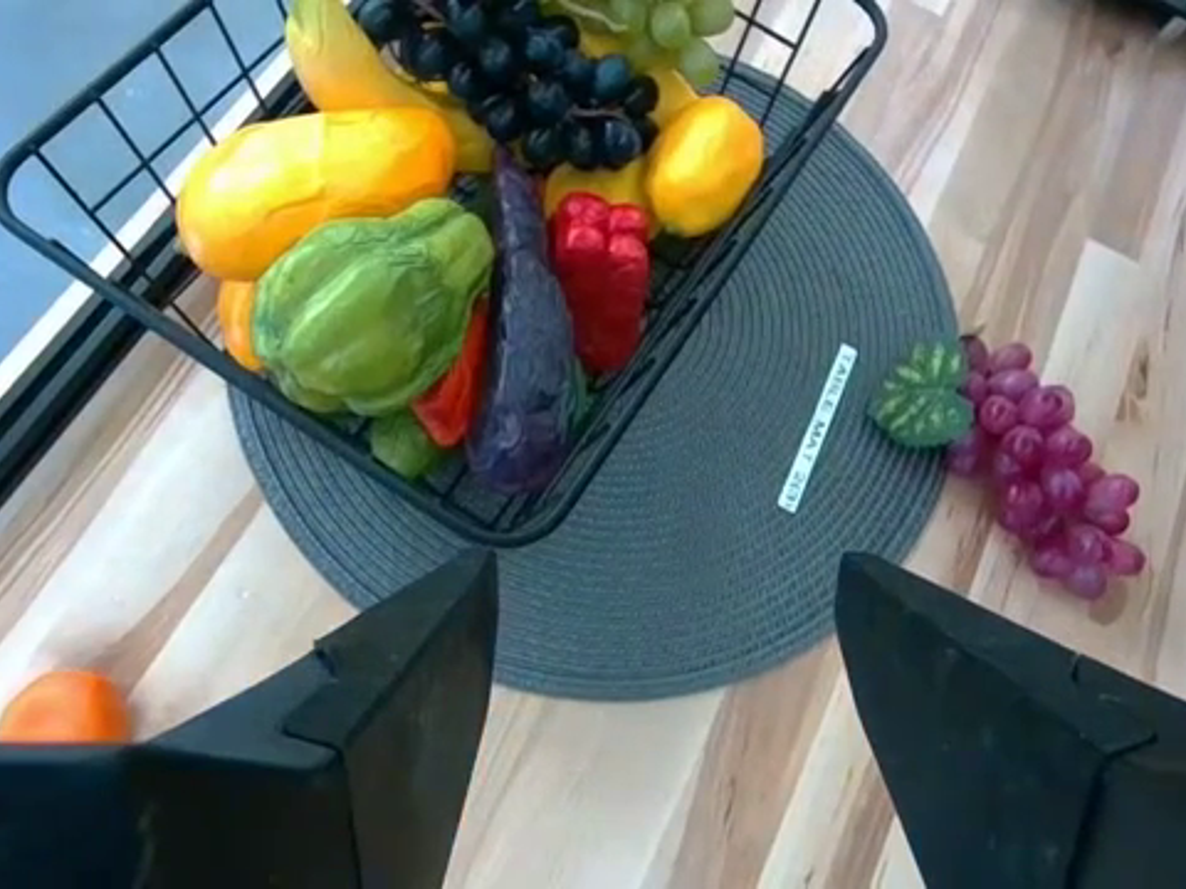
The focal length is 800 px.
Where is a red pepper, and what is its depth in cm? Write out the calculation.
Location: (596, 230)
Edge pixels: (599, 198), (599, 374)
Apparent size = 374 - 198 = 176 px
Real size: about 7.6 cm
Distance from the camera = focal length * real size / apparent size = 800 * 7.6 / 176 = 34.5 cm
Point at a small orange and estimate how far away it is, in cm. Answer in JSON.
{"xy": [70, 705], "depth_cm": 29.7}
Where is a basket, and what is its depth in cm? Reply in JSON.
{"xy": [206, 62], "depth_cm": 143.7}
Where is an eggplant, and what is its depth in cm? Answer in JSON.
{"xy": [520, 435], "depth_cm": 28.7}
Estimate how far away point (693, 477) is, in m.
0.385
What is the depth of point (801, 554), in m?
0.379
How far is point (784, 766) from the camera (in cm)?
34.8
